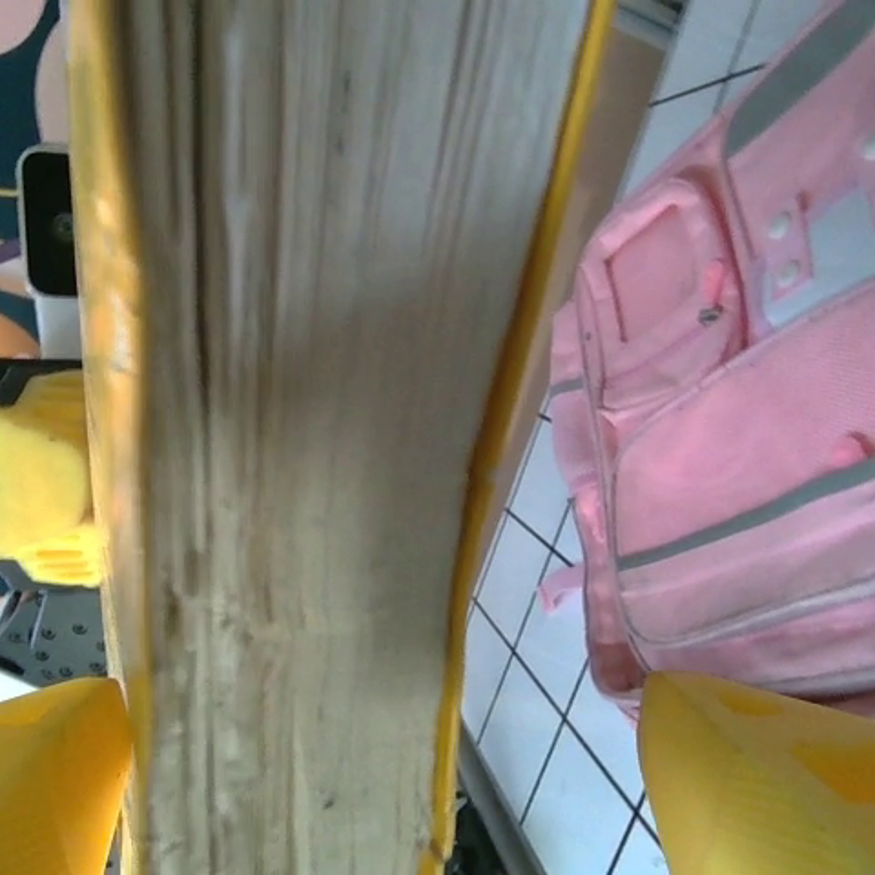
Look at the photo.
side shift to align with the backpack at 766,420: 19.6 centimetres to the right.
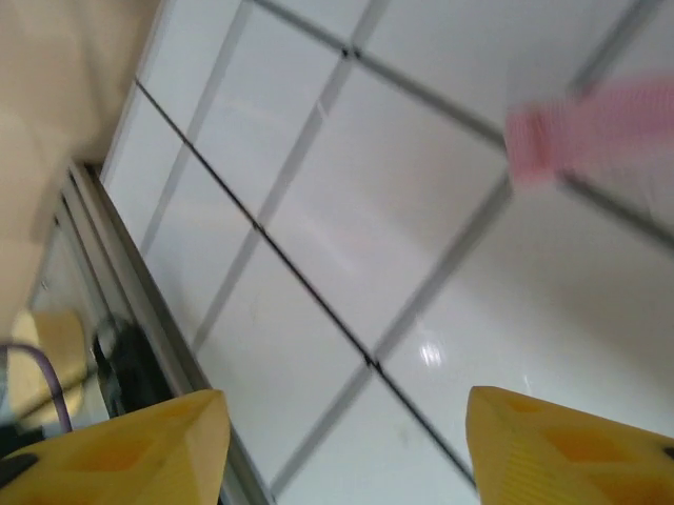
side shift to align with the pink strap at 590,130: 7.7 centimetres to the right.
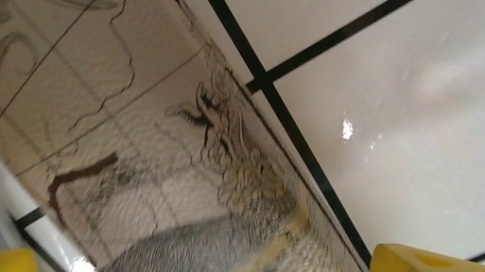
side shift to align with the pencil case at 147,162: 1.2 centimetres to the left.
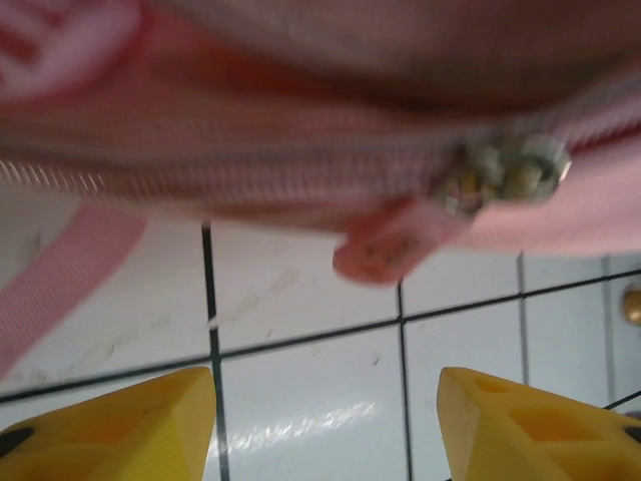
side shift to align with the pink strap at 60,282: 9.4 centimetres to the left.
